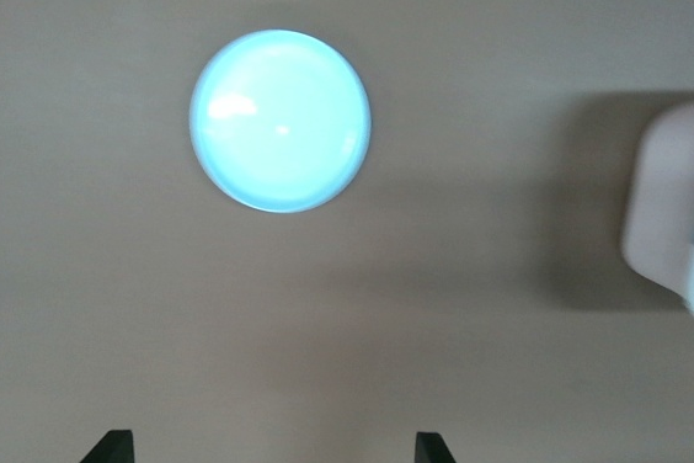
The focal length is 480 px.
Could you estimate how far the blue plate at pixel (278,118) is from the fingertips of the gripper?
42.8 centimetres
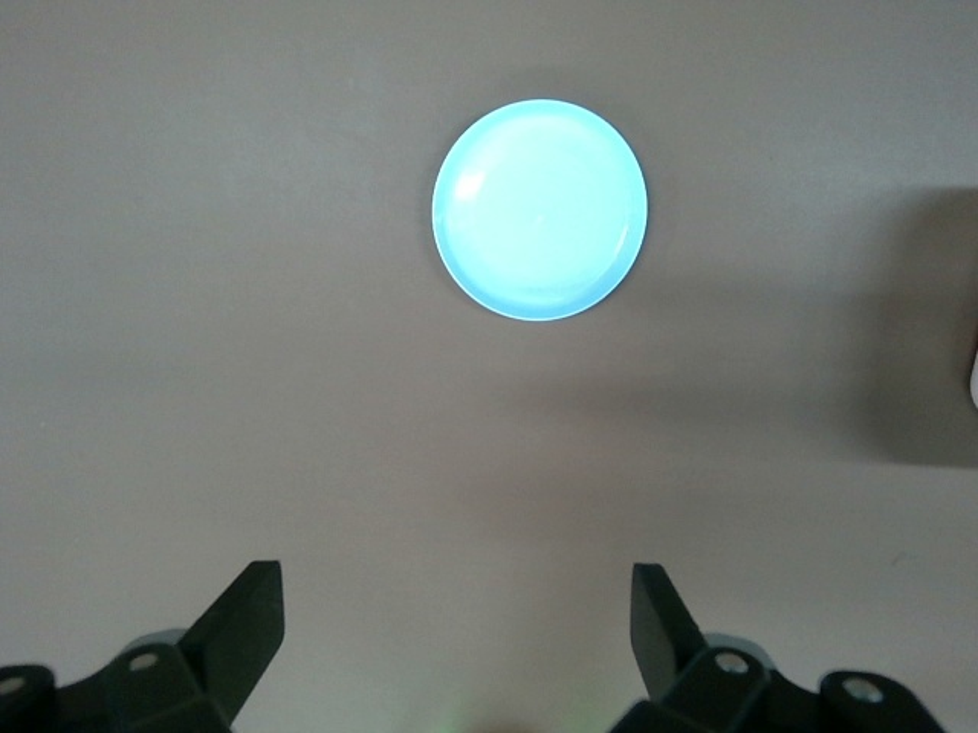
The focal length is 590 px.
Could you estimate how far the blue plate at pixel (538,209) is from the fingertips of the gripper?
41.8 centimetres
